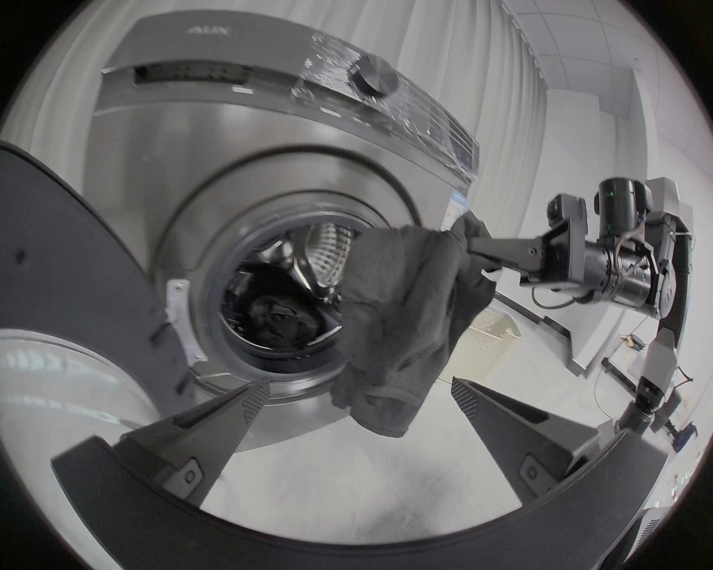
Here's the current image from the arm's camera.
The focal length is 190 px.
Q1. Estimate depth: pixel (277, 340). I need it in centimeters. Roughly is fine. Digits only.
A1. 37

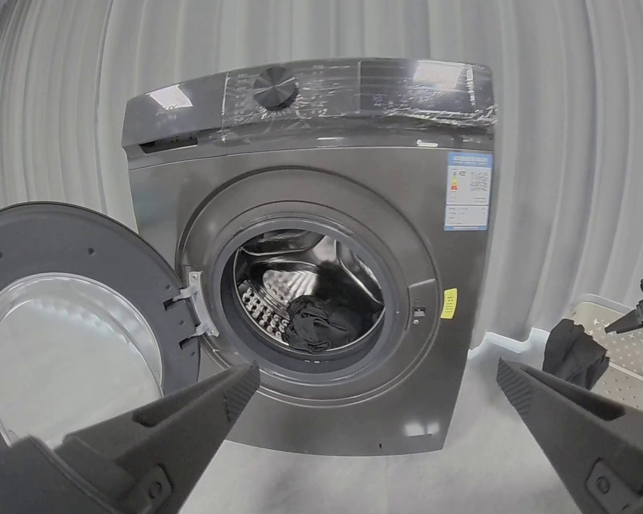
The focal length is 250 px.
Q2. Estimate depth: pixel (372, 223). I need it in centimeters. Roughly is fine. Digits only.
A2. 35

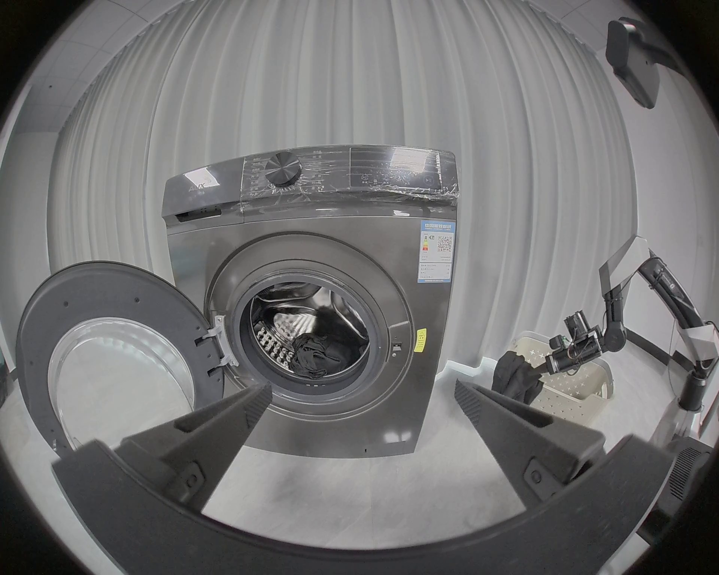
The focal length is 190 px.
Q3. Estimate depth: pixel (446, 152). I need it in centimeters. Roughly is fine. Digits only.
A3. 28

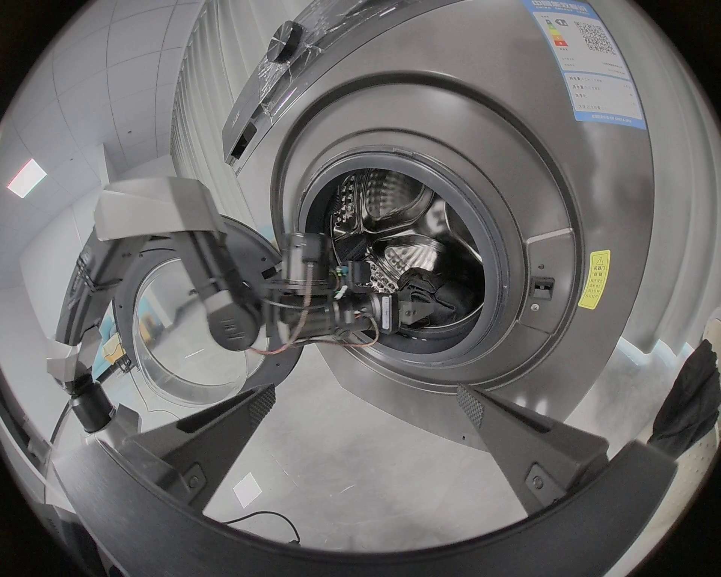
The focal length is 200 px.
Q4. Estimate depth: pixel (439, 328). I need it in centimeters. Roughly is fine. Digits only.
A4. 33

